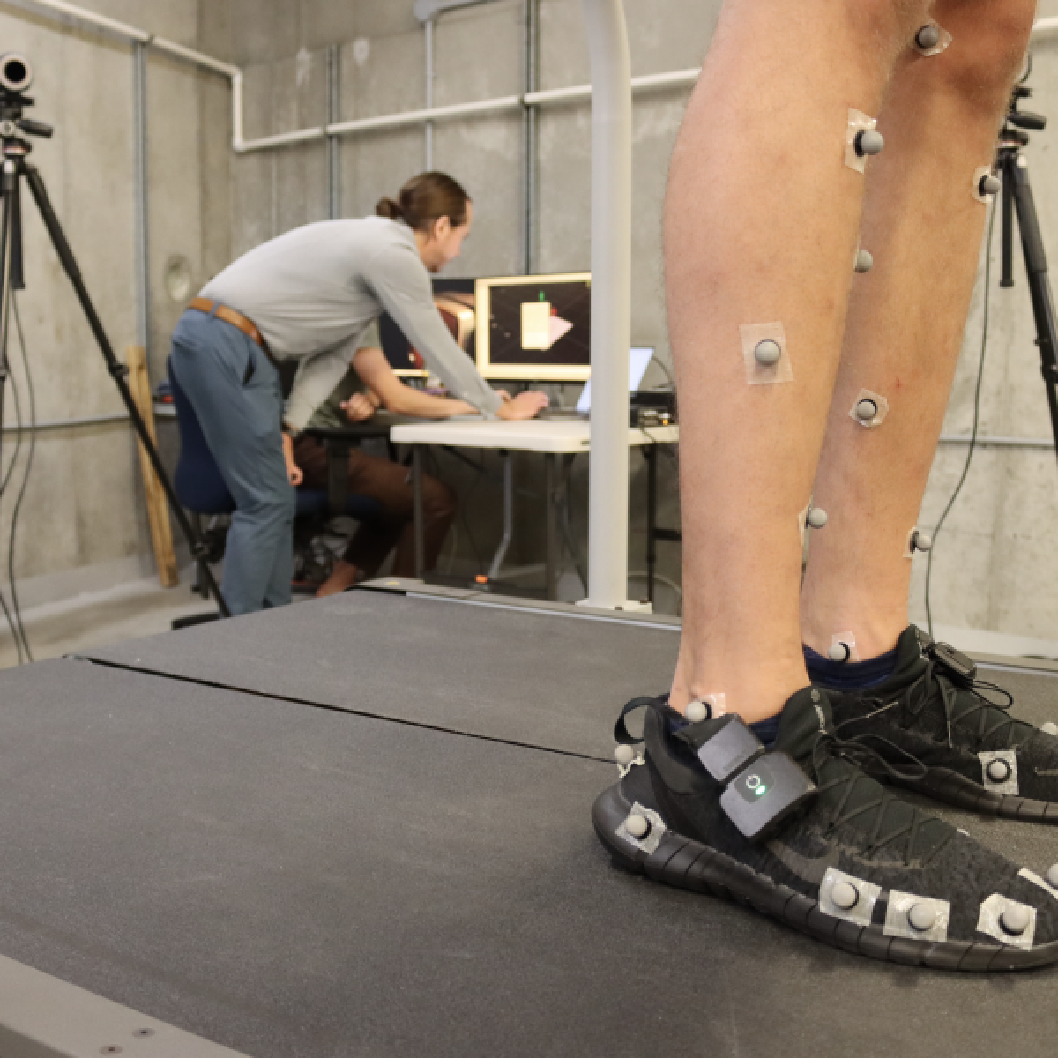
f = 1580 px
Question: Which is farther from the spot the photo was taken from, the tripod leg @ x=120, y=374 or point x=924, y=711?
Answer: The tripod leg @ x=120, y=374.

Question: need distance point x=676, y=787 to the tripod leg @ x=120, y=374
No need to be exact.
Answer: 3.0 m.

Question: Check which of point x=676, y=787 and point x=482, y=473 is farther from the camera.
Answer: Point x=482, y=473.

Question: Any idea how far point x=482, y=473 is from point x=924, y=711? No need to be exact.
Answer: 3.8 m.

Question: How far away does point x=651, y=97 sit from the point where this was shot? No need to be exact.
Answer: 5.8 m.

